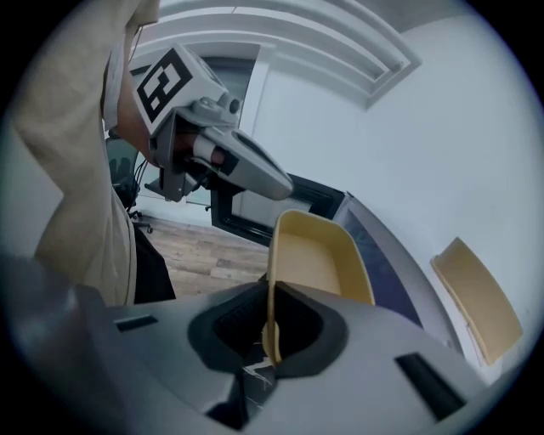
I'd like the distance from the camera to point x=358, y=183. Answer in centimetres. roughly 97.3 centimeters
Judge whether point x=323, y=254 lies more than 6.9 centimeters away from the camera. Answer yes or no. yes
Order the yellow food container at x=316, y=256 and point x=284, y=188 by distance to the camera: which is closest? point x=284, y=188
